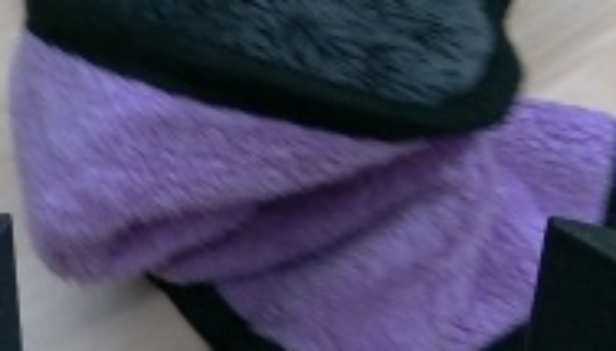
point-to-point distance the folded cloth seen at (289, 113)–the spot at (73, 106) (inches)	1.6
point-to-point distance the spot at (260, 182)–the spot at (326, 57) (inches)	1.0
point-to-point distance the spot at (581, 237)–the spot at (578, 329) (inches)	0.5
